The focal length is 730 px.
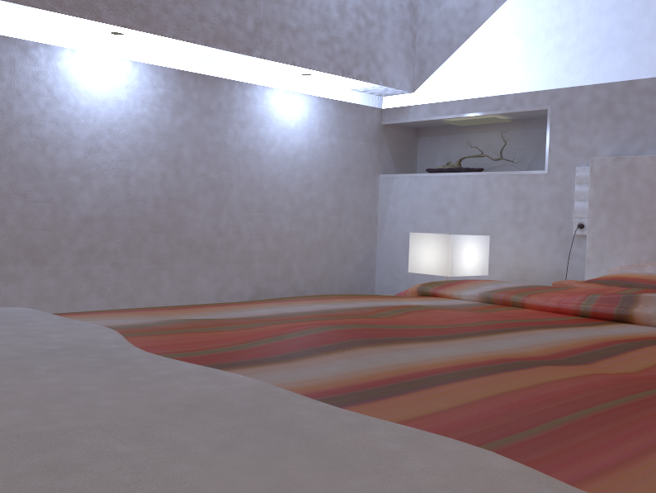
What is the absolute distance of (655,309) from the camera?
5.64 feet

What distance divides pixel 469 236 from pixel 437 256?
16 centimetres

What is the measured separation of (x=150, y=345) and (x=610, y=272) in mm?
2198

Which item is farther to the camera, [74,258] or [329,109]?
[329,109]

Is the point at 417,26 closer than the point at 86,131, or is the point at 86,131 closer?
the point at 86,131

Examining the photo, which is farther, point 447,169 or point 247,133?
point 447,169

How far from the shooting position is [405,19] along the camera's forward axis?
3701 millimetres

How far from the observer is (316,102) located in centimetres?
363

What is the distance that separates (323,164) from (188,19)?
1.08m

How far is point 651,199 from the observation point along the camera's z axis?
275 cm

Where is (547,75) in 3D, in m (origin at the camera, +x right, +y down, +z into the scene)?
(0.97, -0.75, 3.19)

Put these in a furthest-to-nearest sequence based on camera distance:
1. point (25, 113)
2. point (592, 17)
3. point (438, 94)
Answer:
point (438, 94), point (592, 17), point (25, 113)

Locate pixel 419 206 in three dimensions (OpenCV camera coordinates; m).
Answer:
(0.47, -0.21, 3.74)

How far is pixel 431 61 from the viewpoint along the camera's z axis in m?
3.68

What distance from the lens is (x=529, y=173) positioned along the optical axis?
128 inches

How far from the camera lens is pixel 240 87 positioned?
3.32 metres

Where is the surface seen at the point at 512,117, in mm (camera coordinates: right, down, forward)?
(911, -634, 3576)

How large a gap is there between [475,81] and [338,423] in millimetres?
3028

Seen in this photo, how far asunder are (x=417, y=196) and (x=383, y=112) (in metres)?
0.53

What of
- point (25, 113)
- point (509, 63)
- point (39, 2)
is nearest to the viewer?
point (39, 2)

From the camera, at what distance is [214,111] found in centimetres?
324

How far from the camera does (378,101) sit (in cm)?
392

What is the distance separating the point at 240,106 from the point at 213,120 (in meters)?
0.16
